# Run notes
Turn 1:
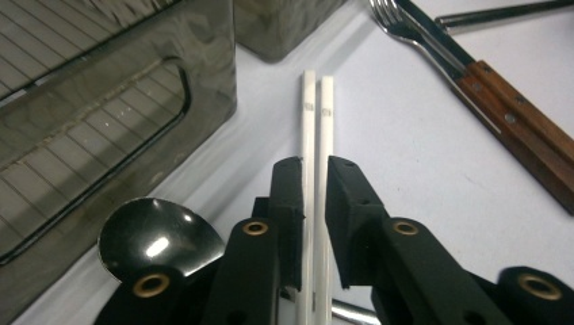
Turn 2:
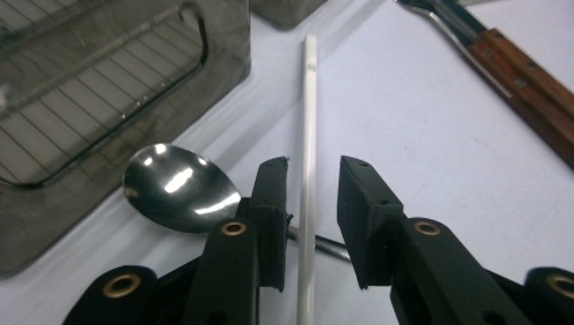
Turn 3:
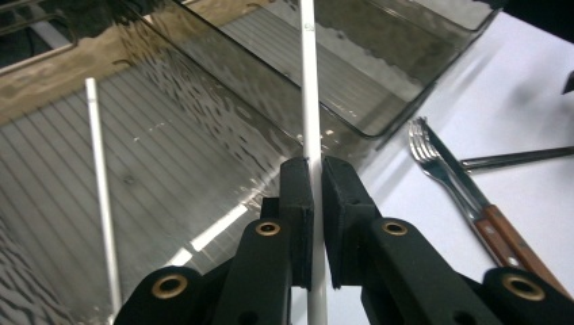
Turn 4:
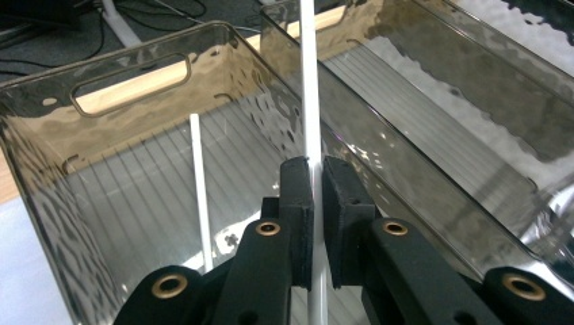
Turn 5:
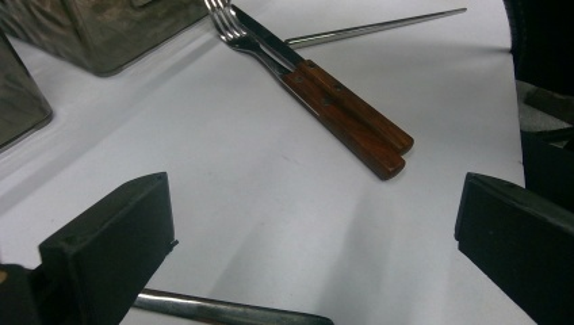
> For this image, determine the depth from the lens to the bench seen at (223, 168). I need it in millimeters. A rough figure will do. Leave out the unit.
158
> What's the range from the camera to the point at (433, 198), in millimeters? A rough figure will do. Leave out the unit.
163
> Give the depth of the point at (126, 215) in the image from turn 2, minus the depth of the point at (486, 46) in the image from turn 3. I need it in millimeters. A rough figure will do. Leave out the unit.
-280
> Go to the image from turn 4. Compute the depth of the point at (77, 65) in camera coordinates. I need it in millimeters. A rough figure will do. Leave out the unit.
183
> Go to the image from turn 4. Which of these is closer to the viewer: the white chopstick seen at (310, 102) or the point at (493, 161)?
white chopstick seen at (310, 102)
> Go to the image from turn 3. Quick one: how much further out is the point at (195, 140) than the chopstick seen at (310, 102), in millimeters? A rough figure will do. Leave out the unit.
132
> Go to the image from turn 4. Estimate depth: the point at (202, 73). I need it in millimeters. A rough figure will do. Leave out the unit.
247
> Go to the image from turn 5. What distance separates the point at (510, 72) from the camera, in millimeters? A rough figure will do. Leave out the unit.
261
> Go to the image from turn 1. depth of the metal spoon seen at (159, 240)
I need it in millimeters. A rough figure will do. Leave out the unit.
114
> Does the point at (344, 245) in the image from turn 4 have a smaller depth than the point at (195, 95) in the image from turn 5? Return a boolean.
True
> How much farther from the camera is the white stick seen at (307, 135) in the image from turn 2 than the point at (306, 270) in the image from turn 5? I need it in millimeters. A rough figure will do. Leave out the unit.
22
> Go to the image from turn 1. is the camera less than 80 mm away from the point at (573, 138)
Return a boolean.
False
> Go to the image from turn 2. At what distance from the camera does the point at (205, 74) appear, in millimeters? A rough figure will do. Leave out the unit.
135
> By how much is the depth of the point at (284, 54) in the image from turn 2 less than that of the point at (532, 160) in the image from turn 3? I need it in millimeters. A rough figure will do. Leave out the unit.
119
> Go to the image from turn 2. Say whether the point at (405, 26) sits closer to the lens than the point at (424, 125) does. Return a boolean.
False
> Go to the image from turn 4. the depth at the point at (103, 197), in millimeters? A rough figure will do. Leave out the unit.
213
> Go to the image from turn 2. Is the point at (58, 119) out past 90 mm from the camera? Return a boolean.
True
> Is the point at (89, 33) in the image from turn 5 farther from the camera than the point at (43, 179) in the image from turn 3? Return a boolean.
False
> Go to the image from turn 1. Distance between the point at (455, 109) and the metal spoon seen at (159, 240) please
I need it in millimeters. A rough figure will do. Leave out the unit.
182
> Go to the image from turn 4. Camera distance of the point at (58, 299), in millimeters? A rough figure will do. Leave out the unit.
177
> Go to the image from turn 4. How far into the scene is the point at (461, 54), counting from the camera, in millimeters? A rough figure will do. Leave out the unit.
277
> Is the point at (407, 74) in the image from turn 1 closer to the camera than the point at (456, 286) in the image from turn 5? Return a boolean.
False
